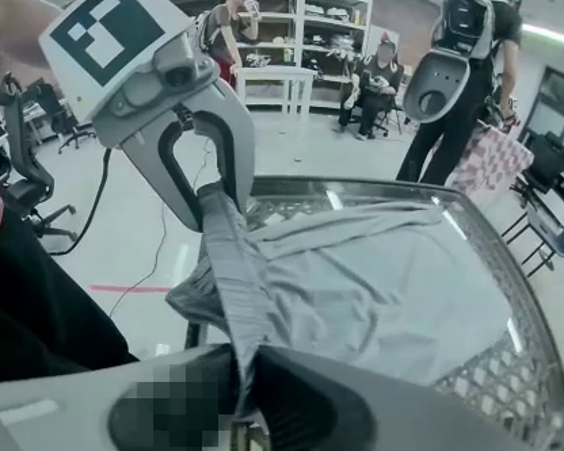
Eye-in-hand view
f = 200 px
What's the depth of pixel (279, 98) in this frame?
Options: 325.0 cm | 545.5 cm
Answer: 325.0 cm
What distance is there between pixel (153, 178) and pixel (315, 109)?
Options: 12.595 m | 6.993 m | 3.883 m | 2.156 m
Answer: 3.883 m
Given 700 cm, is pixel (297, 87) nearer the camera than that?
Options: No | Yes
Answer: Yes
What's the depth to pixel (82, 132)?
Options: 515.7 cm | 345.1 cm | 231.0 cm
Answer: 231.0 cm
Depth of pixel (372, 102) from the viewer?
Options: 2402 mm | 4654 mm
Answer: 2402 mm
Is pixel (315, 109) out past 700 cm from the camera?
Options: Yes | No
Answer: No
